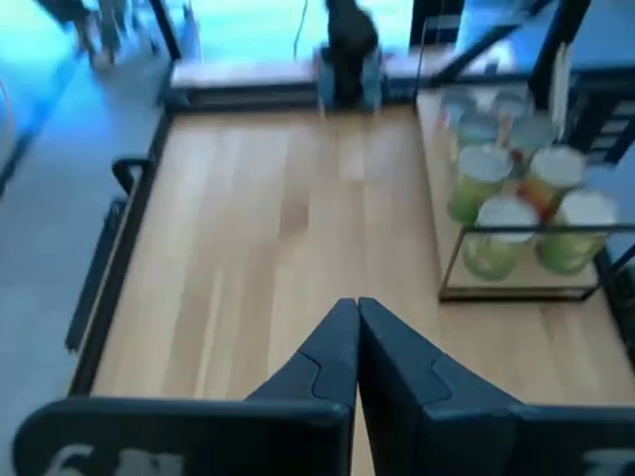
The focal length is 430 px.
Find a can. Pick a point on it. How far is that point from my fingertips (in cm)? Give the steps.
Where the fingertips would meet: pixel (354, 317), depth ≈ 11.0 cm
Can: pixel (486, 160), depth ≈ 56.6 cm
Ahead = object depth - fingertip depth = 56.6 - 11.0 = 45.6 cm
Right of the fingertips ≈ 21.7 cm
Down from the fingertips ≈ -12.7 cm
Distance = √(ahead² + right² + down²) = √(45.6² + 21.7² + (-12.7)²) = 52.1 cm
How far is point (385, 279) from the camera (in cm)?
63.7
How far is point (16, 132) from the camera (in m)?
2.160
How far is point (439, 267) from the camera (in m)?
0.641
